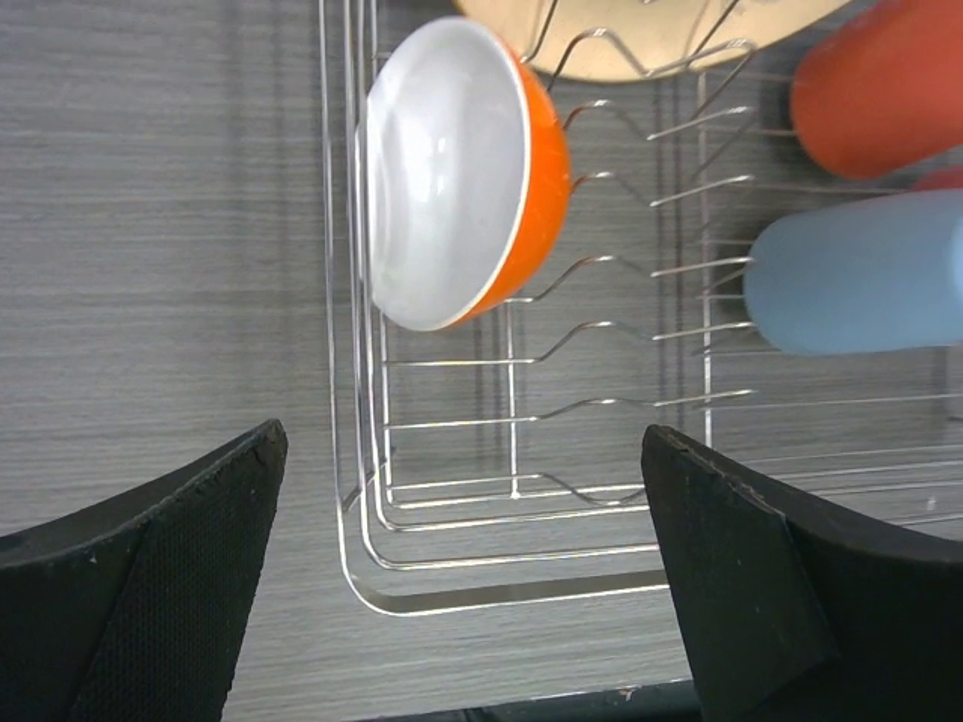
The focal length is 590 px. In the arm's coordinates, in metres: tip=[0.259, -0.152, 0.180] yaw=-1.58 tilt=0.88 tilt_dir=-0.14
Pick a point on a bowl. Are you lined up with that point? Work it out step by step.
Bowl: at (470, 187)
Going straight down, the gripper lands at: (420, 396)
Gap right in the picture ~ 0.013 m
Gap up in the picture ~ 0.089 m
Picture right, in the arm's axes = (cos(yaw), sin(yaw)) = (cos(-1.58), sin(-1.58)) = (-0.009, -1.000)
Picture up, in the arm's axes = (-sin(yaw), cos(yaw)) = (1.000, -0.009)
Move = gap right * picture right + gap up * picture up = 0.013 * (-0.009, -1.000) + 0.089 * (1.000, -0.009) = (0.089, -0.014) m
Target = tip + move = (0.259, -0.152) + (0.089, -0.014) = (0.348, -0.166) m
Distance to move = sqrt(0.089**2 + (-0.014)**2) = 0.090 m
Lined up (within 0.02 m)? 0.090 >= 0.02, so no
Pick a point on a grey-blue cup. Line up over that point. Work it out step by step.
Grey-blue cup: at (861, 277)
Going straight down, the gripper lands at: (420, 396)
Gap right in the picture ~ 0.178 m
Gap up in the picture ~ 0.056 m
Picture right, in the arm's axes = (cos(yaw), sin(yaw)) = (cos(-1.58), sin(-1.58)) = (-0.009, -1.000)
Picture up, in the arm's axes = (-sin(yaw), cos(yaw)) = (1.000, -0.009)
Move = gap right * picture right + gap up * picture up = 0.178 * (-0.009, -1.000) + 0.056 * (1.000, -0.009) = (0.054, -0.179) m
Target = tip + move = (0.259, -0.152) + (0.054, -0.179) = (0.313, -0.331) m
Distance to move = sqrt(0.054**2 + (-0.179)**2) = 0.187 m
Lined up before moving (within 0.02 m)? 0.187 >= 0.02, so no
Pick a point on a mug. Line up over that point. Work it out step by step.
Mug: at (877, 91)
Going straight down, the gripper lands at: (420, 396)
Gap right in the picture ~ 0.207 m
Gap up in the picture ~ 0.147 m
Picture right, in the arm's axes = (cos(yaw), sin(yaw)) = (cos(-1.58), sin(-1.58)) = (-0.009, -1.000)
Picture up, in the arm's axes = (-sin(yaw), cos(yaw)) = (1.000, -0.009)
Move = gap right * picture right + gap up * picture up = 0.207 * (-0.009, -1.000) + 0.147 * (1.000, -0.009) = (0.145, -0.208) m
Target = tip + move = (0.259, -0.152) + (0.145, -0.208) = (0.404, -0.360) m
Distance to move = sqrt(0.145**2 + (-0.208)**2) = 0.254 m
Lined up before moving (within 0.02 m)? 0.254 >= 0.02, so no
